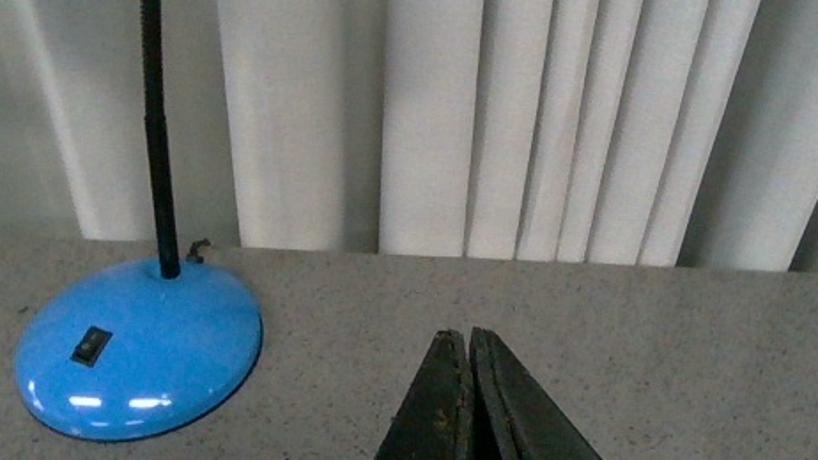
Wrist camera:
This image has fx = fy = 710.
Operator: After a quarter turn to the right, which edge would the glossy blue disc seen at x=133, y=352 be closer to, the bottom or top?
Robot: top
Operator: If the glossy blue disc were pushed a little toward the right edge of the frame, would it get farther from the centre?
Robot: no
